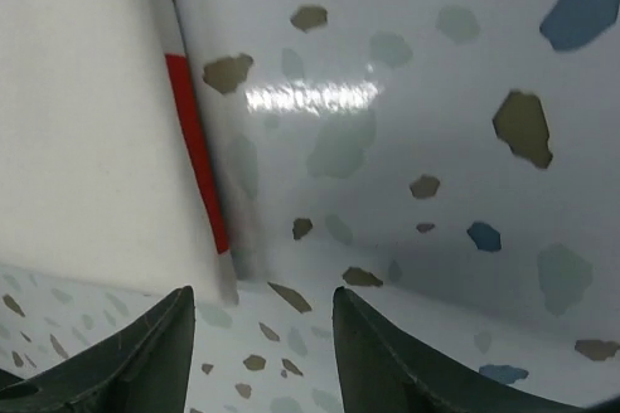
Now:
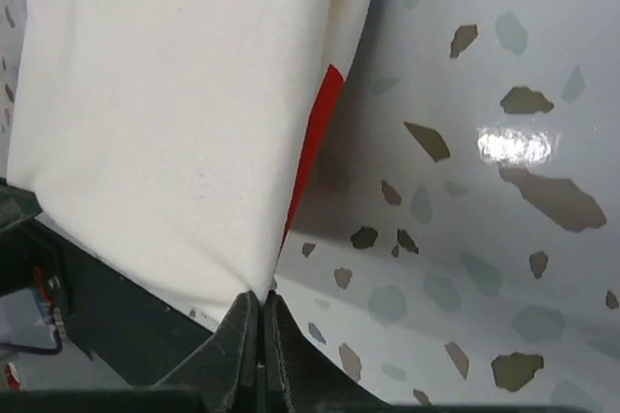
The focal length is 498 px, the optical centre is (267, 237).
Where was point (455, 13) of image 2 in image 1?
[291, 209]
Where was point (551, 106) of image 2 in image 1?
[381, 283]
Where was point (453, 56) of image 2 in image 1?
[296, 239]
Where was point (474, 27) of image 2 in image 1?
[309, 221]
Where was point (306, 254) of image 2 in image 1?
[207, 373]
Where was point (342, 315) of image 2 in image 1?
out of view
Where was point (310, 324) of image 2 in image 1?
out of view
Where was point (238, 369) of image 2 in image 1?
on the gripper
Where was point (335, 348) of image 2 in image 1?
out of view
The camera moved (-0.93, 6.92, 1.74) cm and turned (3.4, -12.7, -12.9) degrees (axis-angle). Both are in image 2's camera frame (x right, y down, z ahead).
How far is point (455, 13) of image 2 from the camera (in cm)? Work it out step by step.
Same point in image 1: (291, 209)
Lens distortion: small
With the camera's turn undone = (291, 209) rotated by (-3.4, 12.7, 12.9) degrees = (406, 257)
Shift in y = 257 - 13 = 244 px
Pixels from centre = 257 - 237 = 20 px
Depth = (focal length * move down - pixels from centre * move ahead) / shift = (498 * 6.92 - 20 * 1.74) / 244 = (3446.16 - 34.8) / 244 = 3411.36 / 244 = 14.0 cm
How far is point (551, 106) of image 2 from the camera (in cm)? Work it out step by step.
Same point in image 1: (381, 283)
Lens distortion: small
With the camera's turn undone = (381, 283) rotated by (-3.4, 12.7, 12.9) degrees = (488, 357)
Shift in y = 357 - 106 = 251 px
Pixels from centre = 357 - 237 = 120 px
Depth = (focal length * move down - pixels from centre * move ahead) / shift = (498 * 6.92 - 120 * 1.74) / 251 = (3446.16 - 208.8) / 251 = 3237.36 / 251 = 12.9 cm
